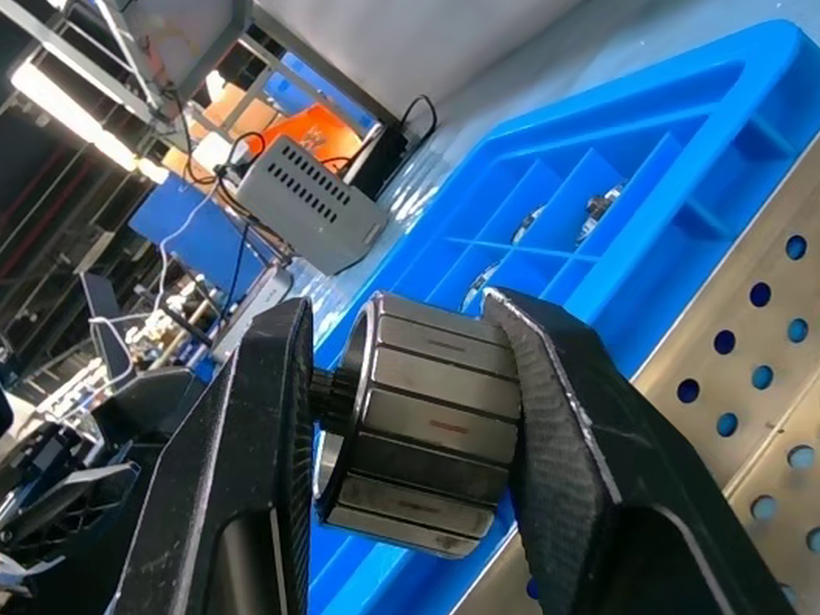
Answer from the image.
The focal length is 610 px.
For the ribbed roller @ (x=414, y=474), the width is 3 cm.
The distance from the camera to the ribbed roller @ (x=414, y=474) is 8 cm.
